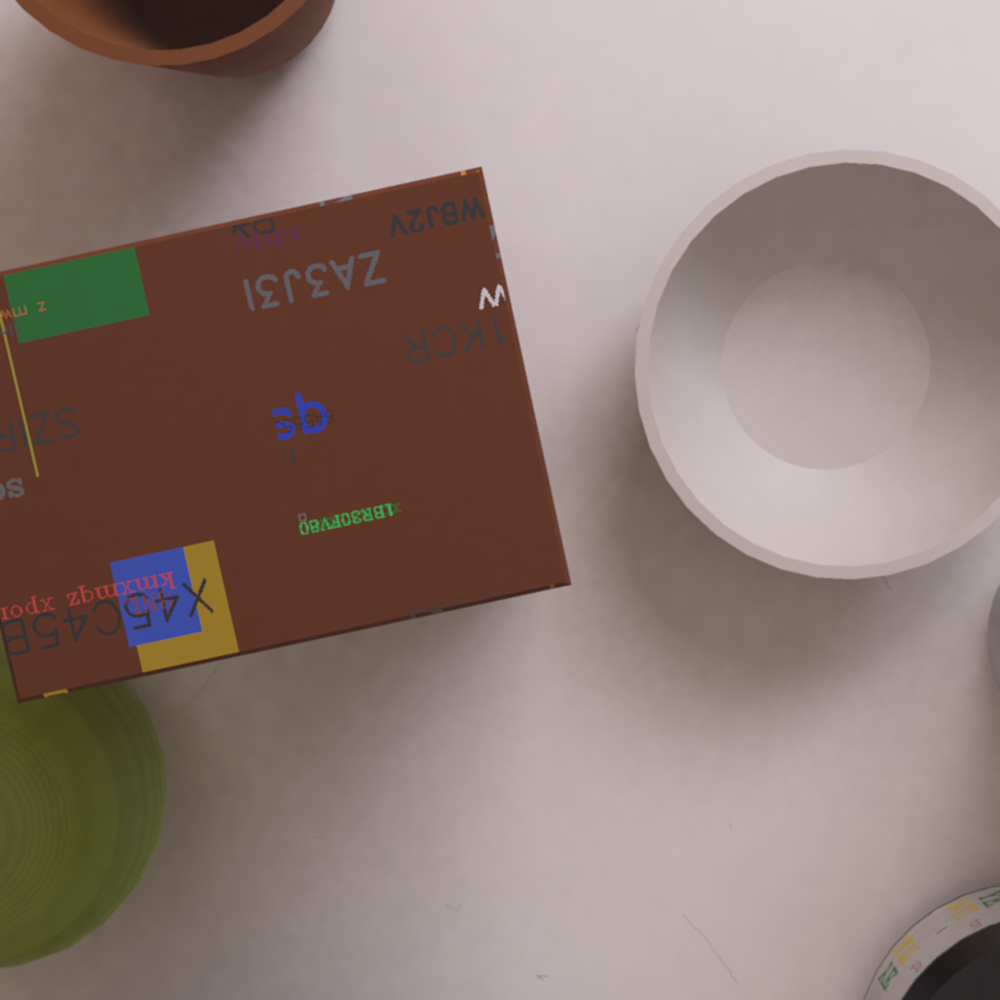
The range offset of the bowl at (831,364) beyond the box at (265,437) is 16.7cm.
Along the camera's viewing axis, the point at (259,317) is 30.2cm out.
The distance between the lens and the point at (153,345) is 30.2cm.
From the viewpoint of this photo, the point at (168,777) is 48.2cm away.
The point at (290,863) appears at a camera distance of 48.4cm.
